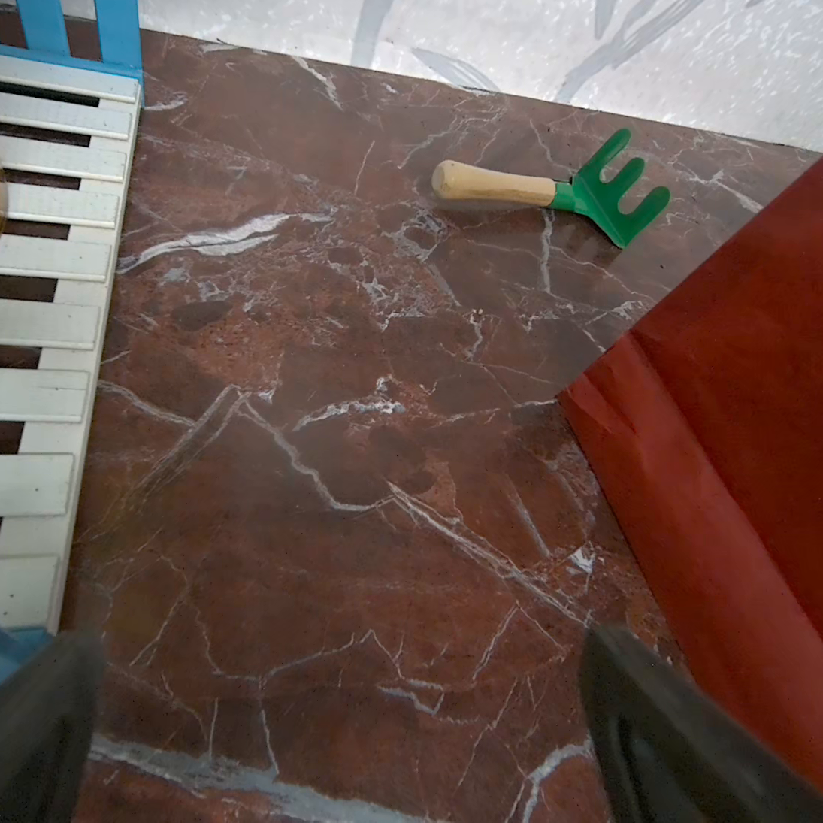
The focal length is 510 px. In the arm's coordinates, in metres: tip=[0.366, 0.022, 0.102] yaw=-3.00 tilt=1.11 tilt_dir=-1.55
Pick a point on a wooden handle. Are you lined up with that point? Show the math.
Wooden handle: pixel (459, 182)
Spot straight below the gripper: (275, 701)
Gap right in the image ≈ 0.092 m
Gap up in the image ≈ 0.255 m
Image right, in the arm's axes = (cos(yaw), sin(yaw)) = (cos(-3.00), sin(-3.00)) = (-0.990, -0.141)
Image up, in the arm's axes = (-sin(yaw), cos(yaw)) = (0.141, -0.990)
Move = gap right · image right + gap up · image up = 0.092 · (-0.990, -0.141) + 0.255 · (0.141, -0.990) = (-0.055, -0.265) m
New position = tip + move = (0.366, 0.022) + (-0.055, -0.265) = (0.311, -0.243) m
Length of the move = √((-0.055)² + (-0.265)²) = 0.271 m
Lined up (within 0.02 m)? 0.271 ≥ 0.02, so no
